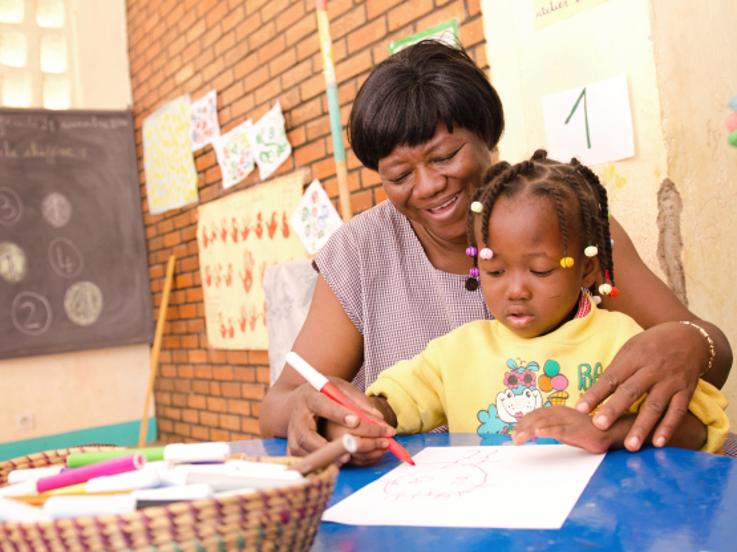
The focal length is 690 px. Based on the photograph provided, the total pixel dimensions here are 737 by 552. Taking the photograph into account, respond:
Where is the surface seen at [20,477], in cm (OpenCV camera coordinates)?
(-33, 19, 65)

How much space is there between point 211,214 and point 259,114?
2.54 ft

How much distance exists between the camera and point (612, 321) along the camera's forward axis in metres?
1.16

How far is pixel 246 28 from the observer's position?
3.69 metres

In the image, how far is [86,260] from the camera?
464 centimetres

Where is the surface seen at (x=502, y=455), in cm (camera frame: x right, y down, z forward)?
(18, 24, 92)

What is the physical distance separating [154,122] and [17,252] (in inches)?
47.9

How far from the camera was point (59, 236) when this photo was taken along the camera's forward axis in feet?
14.9

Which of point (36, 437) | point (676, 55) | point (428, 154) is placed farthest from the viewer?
point (36, 437)

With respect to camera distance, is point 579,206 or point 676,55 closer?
point 579,206

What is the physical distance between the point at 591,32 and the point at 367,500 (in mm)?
1592

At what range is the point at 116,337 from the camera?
469cm

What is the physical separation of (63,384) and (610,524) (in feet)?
15.4

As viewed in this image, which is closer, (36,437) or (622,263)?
(622,263)

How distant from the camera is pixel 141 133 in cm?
484

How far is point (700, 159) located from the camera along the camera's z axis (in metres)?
1.84

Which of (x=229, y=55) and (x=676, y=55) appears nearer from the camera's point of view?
(x=676, y=55)

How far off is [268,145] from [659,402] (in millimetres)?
2887

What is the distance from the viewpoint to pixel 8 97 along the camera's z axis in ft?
15.2

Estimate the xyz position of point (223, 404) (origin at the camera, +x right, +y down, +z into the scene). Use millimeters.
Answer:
(-872, 772, 4147)

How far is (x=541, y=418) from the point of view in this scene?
2.81ft

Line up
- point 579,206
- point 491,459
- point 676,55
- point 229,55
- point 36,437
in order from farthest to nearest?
point 36,437 → point 229,55 → point 676,55 → point 579,206 → point 491,459

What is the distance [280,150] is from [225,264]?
2.89 ft
